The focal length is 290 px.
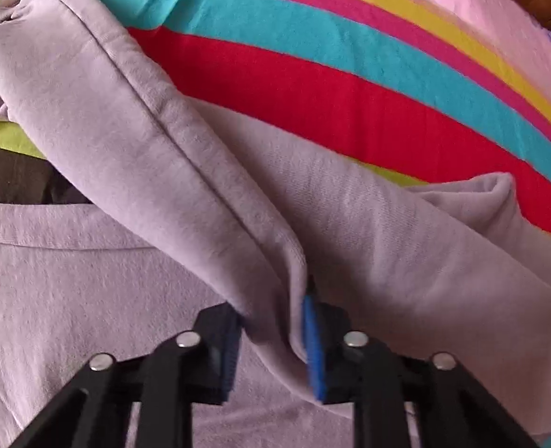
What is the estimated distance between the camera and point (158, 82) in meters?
0.13

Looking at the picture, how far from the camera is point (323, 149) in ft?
0.46

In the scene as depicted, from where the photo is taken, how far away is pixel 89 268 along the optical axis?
0.13 meters

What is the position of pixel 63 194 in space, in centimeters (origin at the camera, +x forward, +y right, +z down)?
(12.9, -11.6, -1.5)

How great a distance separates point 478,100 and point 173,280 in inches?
11.67

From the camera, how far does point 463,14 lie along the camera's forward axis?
1.596ft

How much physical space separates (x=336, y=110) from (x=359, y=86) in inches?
1.23

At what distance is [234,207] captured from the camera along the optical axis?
4.72 inches

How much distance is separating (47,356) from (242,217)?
13.1 cm

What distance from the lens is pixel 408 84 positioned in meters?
0.20

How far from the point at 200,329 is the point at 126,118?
100 millimetres

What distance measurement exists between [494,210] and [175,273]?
207mm

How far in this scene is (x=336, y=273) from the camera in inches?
5.71

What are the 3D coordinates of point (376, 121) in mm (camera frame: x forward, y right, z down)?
(183, 69, -69)

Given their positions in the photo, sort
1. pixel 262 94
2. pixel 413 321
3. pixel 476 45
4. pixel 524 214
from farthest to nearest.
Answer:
pixel 476 45 → pixel 524 214 → pixel 262 94 → pixel 413 321

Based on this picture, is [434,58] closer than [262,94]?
No

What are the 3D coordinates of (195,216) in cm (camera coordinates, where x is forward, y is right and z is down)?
(11.3, -3.2, -0.3)

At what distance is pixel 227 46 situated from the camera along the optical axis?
169mm

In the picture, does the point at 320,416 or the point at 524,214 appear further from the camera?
the point at 524,214

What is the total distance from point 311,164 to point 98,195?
103 mm

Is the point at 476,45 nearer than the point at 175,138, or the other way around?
the point at 175,138

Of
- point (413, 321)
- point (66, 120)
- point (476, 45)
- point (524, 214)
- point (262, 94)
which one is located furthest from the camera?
point (476, 45)

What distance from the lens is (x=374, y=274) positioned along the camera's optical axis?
0.14 meters
